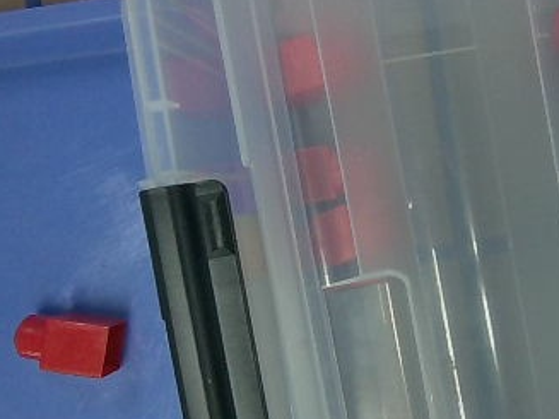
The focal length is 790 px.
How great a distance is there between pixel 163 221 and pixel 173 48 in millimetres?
76

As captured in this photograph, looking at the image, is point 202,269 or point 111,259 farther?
point 111,259

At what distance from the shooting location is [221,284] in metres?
0.320

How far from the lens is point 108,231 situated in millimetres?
504

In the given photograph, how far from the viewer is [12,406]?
20.23 inches

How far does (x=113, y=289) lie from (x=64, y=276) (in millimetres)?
32

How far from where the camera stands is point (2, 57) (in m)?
0.503

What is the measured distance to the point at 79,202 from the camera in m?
0.507

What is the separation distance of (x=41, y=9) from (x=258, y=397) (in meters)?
0.282

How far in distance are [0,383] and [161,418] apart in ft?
0.337

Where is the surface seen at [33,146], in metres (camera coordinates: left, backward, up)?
(0.149, -0.511, 0.038)

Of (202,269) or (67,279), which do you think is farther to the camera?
(67,279)

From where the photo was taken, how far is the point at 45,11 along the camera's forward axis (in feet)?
1.587

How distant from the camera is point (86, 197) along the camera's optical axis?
50.6cm

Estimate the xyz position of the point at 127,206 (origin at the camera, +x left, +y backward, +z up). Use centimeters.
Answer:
(9.2, -50.2, 0.2)

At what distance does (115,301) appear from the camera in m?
0.504

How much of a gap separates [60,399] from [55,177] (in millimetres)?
138

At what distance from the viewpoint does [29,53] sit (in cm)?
50.3

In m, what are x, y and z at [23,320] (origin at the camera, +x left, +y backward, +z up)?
(0.150, -0.491, -0.066)

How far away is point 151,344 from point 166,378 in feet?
0.076
